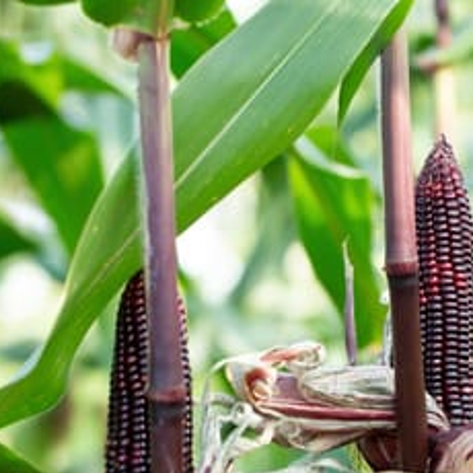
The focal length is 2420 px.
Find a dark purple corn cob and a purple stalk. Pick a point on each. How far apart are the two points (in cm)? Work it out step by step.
Dark purple corn cob: at (447, 284), depth: about 139.6 cm
Purple stalk: at (163, 317), depth: about 128.1 cm
Offset across the image: about 15.1 cm
Depth offset = 139.6 - 128.1 = 11.5 cm
Total distance = sqrt(offset across the image^2 + depth offset^2) = sqrt(15.1^2 + 11.5^2) = 19.0 cm
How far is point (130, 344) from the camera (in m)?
1.348
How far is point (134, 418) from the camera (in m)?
1.342
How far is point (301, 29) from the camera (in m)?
1.387
